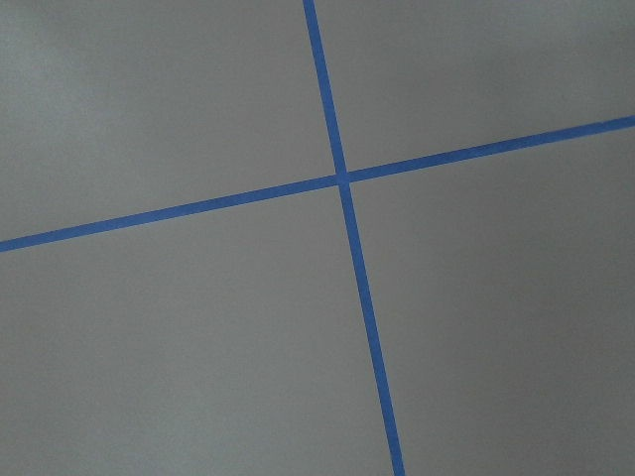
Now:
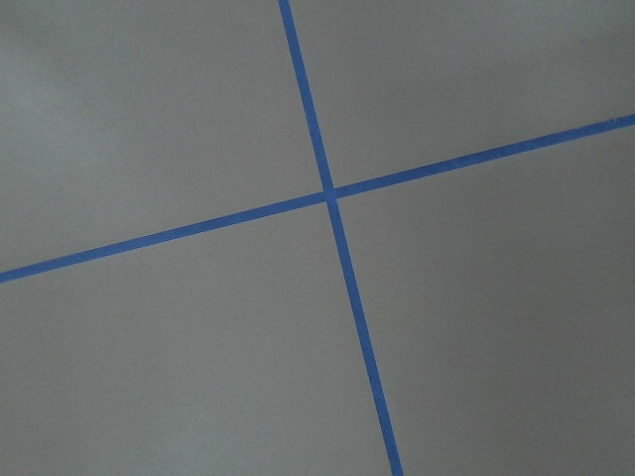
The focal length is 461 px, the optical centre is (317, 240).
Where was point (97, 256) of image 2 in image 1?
[95, 231]
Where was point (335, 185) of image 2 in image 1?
[349, 169]
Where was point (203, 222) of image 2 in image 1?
[209, 201]
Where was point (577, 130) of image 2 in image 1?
[597, 125]
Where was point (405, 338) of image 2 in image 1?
[412, 329]
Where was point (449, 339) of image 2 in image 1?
[458, 332]
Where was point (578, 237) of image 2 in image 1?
[593, 234]
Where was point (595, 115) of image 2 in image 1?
[616, 111]
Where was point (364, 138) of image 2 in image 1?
[380, 121]
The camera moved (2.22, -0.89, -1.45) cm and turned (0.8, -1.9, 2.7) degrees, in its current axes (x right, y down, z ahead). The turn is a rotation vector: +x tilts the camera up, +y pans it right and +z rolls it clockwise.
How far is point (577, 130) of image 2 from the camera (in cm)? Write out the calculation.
In image 1: (597, 125)
Lens distortion: small
Without the rotation = (597, 125) rotated by (-0.8, 1.9, -2.7) degrees = (612, 116)
Shift in x = 612 - 577 = 35 px
Pixels from centre = 612 - 317 = 295 px
Depth = (focal length × move right - pixels from centre × move ahead) / shift = (461 × 2.22 - 295 × (-1.45)) / 35 = (1023.42 - (-427.75)) / 35 = 1451.17 / 35 = 41.5 cm
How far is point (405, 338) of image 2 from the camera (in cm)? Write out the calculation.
In image 1: (412, 329)
Lens distortion: small
Without the rotation = (412, 329) rotated by (-0.8, 1.9, -2.7) degrees = (433, 331)
Shift in x = 433 - 405 = 28 px
Pixels from centre = 433 - 317 = 116 px
Depth = (focal length × move right - pixels from centre × move ahead) / shift = (461 × 2.22 - 116 × (-1.45)) / 28 = (1023.42 - (-168.2)) / 28 = 1191.62 / 28 = 42.6 cm
